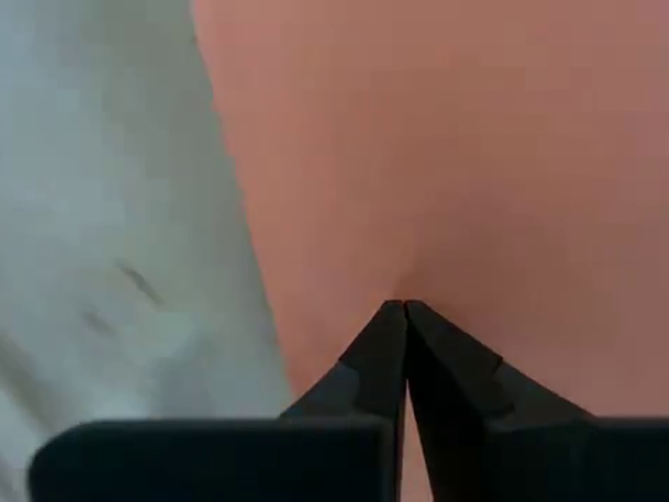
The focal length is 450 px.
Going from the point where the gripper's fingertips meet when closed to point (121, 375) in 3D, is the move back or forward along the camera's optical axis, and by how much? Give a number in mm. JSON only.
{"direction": "forward", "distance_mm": 23}

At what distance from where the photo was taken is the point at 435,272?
0.337 feet

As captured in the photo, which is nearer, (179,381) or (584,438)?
(584,438)

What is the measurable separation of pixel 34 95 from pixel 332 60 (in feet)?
0.24

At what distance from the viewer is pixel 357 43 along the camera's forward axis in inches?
3.65

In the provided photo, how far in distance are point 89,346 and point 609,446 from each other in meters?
0.13

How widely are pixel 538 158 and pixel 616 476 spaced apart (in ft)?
0.23

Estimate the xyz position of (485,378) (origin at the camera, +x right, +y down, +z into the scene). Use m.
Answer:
(0.023, 0.019, 0.067)

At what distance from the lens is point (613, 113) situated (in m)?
0.09

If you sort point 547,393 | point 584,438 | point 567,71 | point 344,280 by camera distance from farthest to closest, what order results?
point 344,280
point 567,71
point 547,393
point 584,438

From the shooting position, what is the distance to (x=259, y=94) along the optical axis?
101 millimetres

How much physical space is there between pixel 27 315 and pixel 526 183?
137 mm

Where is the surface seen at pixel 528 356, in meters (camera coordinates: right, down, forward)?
(0.046, 0.025, 0.103)

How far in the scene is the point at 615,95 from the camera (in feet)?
0.28

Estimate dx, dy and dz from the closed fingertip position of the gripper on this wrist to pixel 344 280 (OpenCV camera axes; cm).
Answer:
(-1.6, -1.2, 0.1)

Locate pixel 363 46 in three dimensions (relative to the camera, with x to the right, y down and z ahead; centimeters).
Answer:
(0.6, -4.2, 9.2)

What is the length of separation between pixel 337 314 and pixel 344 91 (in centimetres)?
5.1

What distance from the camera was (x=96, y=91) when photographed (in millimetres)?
110

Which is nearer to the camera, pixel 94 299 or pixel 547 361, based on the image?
pixel 547 361

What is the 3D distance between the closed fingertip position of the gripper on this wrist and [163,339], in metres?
0.07

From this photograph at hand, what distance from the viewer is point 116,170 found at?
0.374ft

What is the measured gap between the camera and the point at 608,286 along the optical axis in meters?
0.10

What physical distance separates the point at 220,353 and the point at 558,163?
9.3 cm

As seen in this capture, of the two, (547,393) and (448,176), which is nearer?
(547,393)

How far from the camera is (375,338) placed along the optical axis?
82 millimetres

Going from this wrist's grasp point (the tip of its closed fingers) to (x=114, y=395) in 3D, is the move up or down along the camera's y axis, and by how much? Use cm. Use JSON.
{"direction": "down", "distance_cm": 2.3}

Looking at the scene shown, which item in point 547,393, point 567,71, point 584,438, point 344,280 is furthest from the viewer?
point 344,280
